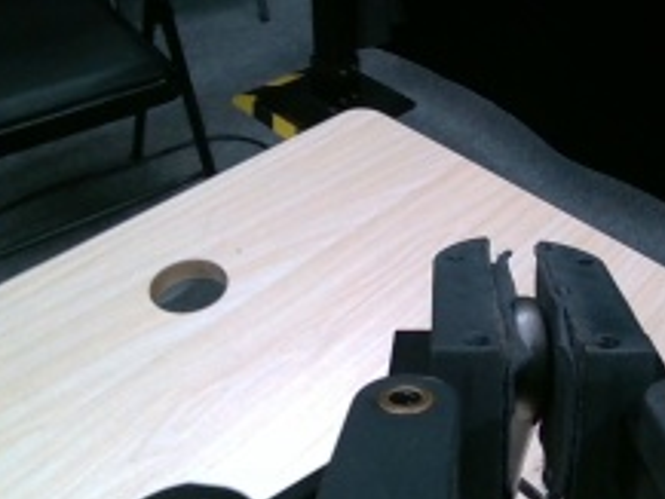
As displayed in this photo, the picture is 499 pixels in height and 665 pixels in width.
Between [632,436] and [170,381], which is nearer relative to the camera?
[632,436]

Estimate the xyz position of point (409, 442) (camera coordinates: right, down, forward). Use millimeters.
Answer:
(7, 19, 64)

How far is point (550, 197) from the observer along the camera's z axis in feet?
4.478

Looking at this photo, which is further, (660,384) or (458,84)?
(458,84)

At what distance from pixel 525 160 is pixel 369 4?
0.538m

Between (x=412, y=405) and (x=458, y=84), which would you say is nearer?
(x=412, y=405)

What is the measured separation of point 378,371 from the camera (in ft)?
1.329

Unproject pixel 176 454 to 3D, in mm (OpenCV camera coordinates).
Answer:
(-81, 110, 374)

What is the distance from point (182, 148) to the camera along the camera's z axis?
1677 millimetres

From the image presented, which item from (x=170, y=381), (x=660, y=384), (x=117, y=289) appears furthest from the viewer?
(x=117, y=289)

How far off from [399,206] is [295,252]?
3.58 inches

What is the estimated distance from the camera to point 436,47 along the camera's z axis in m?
1.620

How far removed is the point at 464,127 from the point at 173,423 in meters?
1.317

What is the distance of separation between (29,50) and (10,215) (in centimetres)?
49.4

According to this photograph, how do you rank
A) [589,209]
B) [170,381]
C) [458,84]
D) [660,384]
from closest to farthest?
[660,384], [170,381], [589,209], [458,84]

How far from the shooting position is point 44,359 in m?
0.427

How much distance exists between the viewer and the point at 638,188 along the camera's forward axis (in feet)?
4.350

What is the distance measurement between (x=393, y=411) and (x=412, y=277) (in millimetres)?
396

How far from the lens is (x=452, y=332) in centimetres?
8.2

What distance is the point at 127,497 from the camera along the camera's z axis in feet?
1.176

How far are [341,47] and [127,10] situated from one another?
2.763 feet

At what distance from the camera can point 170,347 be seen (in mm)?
429

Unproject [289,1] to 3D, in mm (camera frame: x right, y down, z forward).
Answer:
(-131, -827, 2301)
